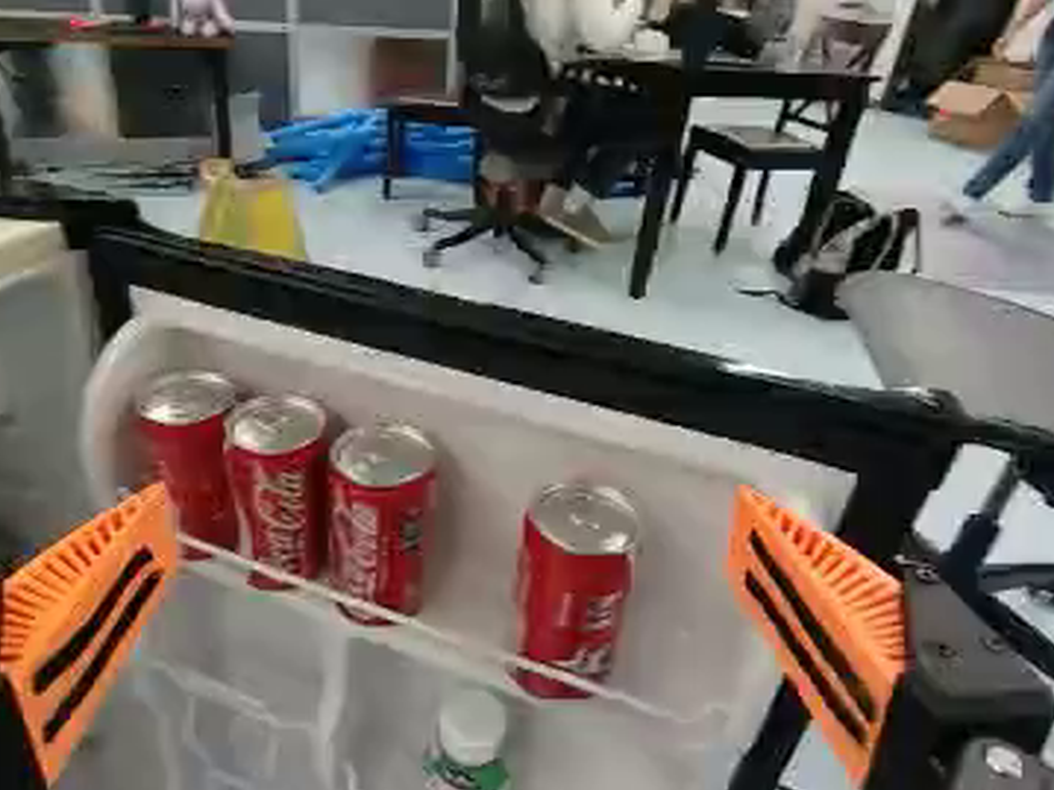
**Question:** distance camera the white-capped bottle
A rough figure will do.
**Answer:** Approx. 41cm.

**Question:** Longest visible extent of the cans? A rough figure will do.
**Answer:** Approx. 10cm.

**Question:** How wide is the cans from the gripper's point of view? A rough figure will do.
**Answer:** Approx. 5cm.

